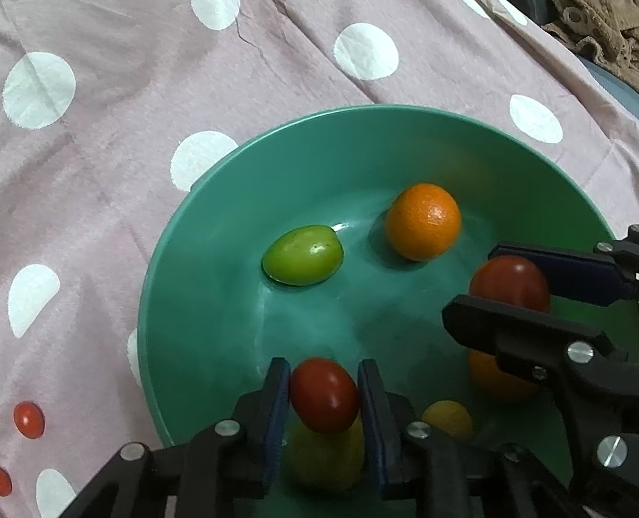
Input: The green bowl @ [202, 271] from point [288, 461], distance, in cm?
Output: 9.2 cm or so.
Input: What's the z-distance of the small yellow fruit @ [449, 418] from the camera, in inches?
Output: It's roughly 4.7 in from the lens.
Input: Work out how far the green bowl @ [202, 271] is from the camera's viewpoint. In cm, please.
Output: Roughly 14.0 cm.
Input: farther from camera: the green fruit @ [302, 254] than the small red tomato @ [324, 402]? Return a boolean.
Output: true
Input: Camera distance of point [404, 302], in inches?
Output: Approximately 6.9 in.
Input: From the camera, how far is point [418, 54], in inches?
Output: Roughly 10.7 in.
